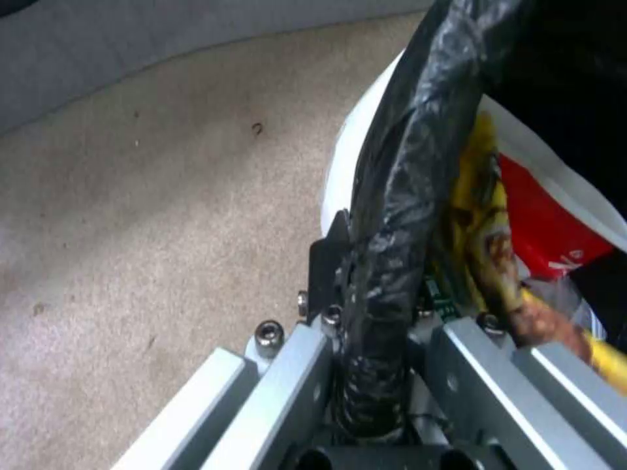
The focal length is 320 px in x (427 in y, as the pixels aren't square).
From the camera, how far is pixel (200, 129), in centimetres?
Approx. 49.2 cm.
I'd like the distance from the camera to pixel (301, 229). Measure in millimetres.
Approx. 424 mm.
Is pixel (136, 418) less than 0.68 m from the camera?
Yep.
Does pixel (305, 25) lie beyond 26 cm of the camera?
Yep.
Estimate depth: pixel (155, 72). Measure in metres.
Approx. 0.536 m.
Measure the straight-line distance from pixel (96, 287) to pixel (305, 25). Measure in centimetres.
Approx. 42.9 cm.
